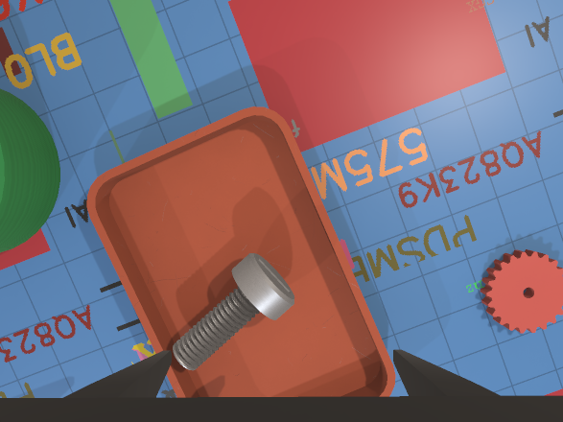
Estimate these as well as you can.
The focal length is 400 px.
The camera sees the surface at <155, 30> at a depth of 23.6 centimeters.
In camera coordinates, the tray located at <205, 228> has a depth of 24.1 centimeters.
The depth at the surface at <459, 134> is 23.8 centimeters.
The surface at <95, 200> sits 22.3 centimeters from the camera.
Looking through the camera, the bolt located at <236, 310> is about 21.8 centimeters away.
The real-world distance between the gear located at <536, 295> and the bolt located at <236, 310> is approximately 18.0 centimeters.
